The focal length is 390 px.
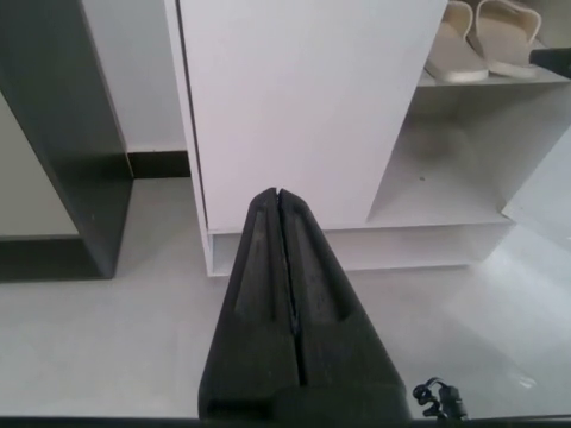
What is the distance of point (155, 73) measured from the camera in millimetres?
657

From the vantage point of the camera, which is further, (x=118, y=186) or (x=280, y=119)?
(x=118, y=186)

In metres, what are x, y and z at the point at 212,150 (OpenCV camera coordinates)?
(-0.089, -0.077, 0.463)

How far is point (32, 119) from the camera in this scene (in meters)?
0.411

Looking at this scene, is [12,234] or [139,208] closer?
[12,234]

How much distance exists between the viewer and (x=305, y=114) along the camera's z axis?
17.32 inches

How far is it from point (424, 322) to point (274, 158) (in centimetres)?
39.0

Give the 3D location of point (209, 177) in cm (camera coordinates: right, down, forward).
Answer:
(-9.9, -4.7, 49.8)

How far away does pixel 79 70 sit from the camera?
544 millimetres

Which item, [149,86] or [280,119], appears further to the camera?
[149,86]

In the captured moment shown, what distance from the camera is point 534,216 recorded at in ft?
1.939

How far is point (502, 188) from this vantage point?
63.4 cm

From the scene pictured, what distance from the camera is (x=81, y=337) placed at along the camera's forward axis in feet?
1.921

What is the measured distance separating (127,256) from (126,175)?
0.175 meters

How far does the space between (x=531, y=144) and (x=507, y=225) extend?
0.440 feet

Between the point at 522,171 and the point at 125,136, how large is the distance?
0.675 meters

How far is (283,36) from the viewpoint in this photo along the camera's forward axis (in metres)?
0.368

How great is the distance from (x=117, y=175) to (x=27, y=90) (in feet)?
1.000

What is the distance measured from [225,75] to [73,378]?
488 millimetres

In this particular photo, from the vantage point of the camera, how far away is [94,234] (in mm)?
581

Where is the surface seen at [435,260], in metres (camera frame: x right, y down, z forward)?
(0.260, 0.082, 0.709)
